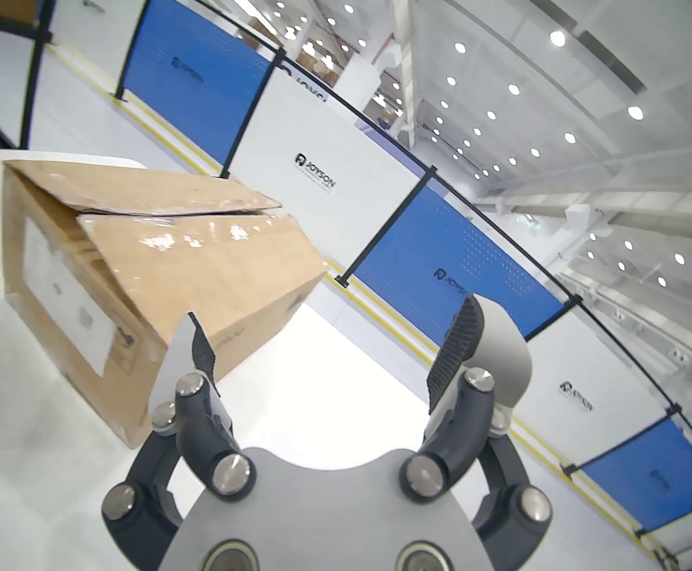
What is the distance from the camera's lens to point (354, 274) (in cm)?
243.8

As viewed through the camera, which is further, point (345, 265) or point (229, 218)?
point (345, 265)

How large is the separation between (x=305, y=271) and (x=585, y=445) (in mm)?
3287

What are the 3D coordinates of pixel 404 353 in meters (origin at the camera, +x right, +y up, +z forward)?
(0.513, -0.545, 2.089)

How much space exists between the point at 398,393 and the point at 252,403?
338mm

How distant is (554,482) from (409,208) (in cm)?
250.6

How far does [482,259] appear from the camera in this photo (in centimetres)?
206.1

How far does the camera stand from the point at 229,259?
10.99 inches

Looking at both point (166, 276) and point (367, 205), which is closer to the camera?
point (166, 276)

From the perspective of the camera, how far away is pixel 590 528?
1.81m

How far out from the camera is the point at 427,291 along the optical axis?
228.8 cm

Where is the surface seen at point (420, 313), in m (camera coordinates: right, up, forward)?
(0.727, -0.261, 2.378)

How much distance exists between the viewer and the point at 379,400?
1.721 feet

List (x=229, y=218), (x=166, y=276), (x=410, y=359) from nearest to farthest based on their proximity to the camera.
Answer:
(x=166, y=276) → (x=229, y=218) → (x=410, y=359)

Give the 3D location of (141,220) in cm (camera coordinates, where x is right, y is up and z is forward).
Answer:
(-17.9, 5.8, 23.2)

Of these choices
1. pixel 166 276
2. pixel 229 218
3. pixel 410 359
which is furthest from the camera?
pixel 410 359

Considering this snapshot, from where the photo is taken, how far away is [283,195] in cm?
234.6

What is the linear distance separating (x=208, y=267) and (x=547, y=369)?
275.0cm

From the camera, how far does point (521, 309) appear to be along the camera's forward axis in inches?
81.72

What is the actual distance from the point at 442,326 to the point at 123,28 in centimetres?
405.3

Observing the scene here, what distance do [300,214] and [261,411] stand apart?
217.6 cm

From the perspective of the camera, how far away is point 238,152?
2285mm
